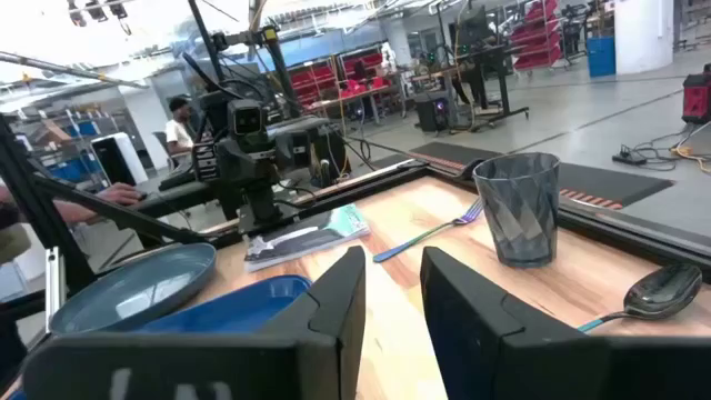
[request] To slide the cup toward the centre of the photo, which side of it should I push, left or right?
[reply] Right
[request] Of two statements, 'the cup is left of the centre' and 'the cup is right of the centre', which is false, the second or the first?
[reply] The first
